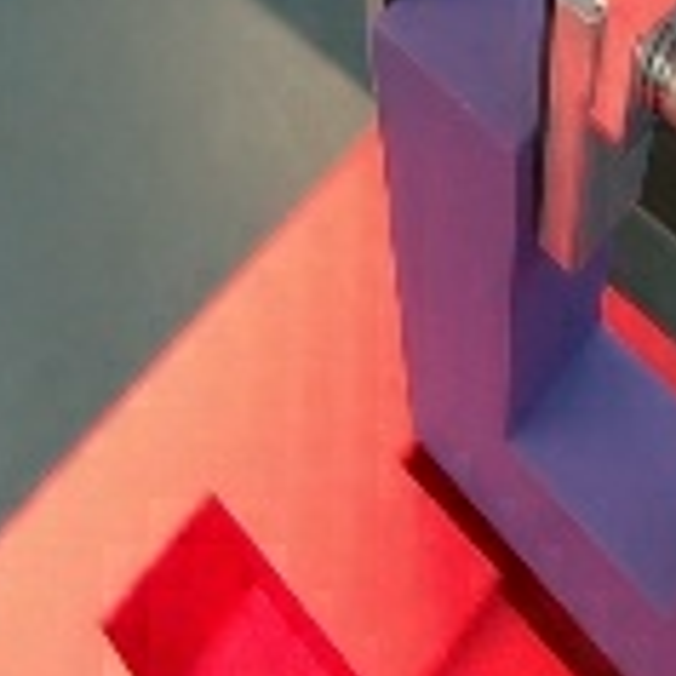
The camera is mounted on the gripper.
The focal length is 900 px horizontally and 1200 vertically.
Distance, pixel 489,380 to pixel 432,272 in mm? -> 20
Find the distance between pixel 627,37 and the camera. [mm] -> 104
What's the depth of pixel 2,197 in this frame in mm? -> 345
Work out which of pixel 489,380 and pixel 60,524 is closer to the camera. -> pixel 489,380
